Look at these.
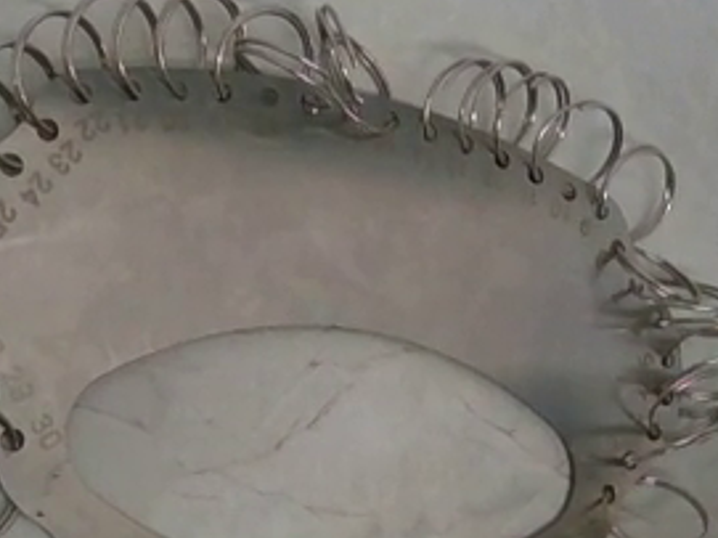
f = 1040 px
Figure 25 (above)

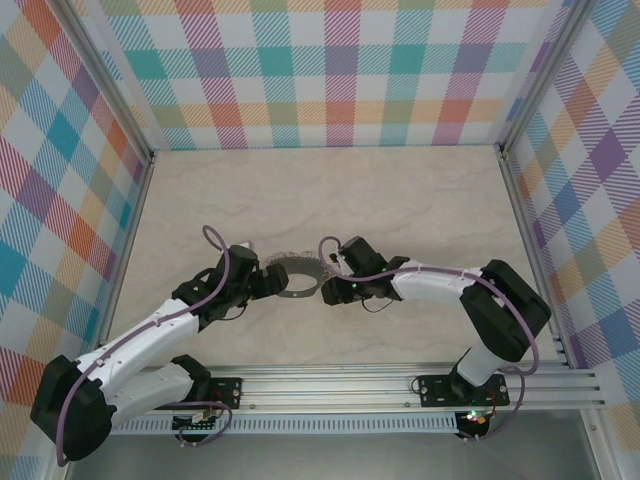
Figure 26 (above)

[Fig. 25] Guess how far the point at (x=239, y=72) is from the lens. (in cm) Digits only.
21.1
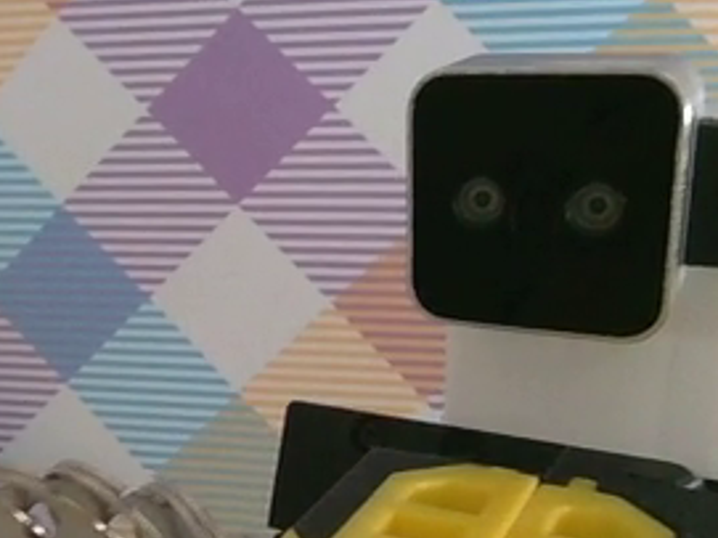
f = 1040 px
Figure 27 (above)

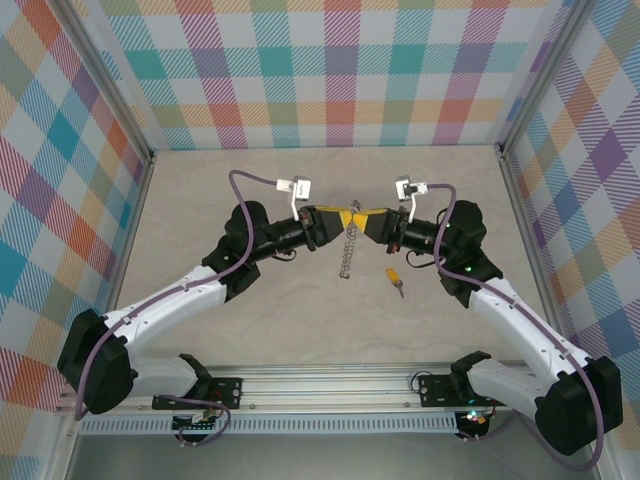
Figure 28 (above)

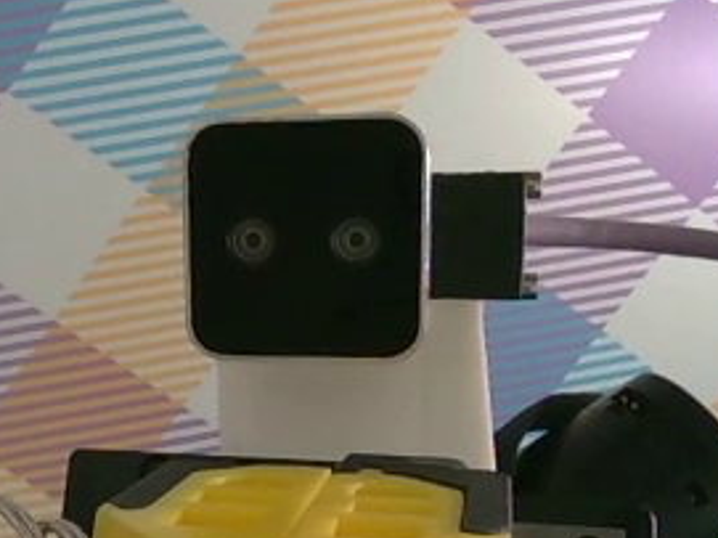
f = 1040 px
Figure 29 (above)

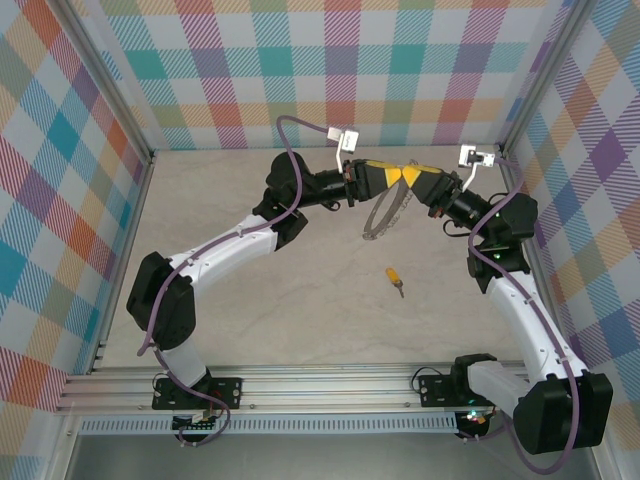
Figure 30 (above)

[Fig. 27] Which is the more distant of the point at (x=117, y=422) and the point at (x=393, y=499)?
point at (x=117, y=422)
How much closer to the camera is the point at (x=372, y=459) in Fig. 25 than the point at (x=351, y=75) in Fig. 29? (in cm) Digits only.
36.6
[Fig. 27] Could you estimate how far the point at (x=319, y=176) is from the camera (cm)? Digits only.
67.5
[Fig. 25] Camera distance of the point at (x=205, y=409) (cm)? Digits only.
19.5
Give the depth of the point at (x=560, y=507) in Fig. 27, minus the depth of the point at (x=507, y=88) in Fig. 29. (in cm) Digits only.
-45.6
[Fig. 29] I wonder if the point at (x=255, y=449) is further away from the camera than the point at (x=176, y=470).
yep
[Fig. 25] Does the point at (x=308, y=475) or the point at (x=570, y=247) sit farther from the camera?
point at (x=570, y=247)
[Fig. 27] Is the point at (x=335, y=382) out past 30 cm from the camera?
yep
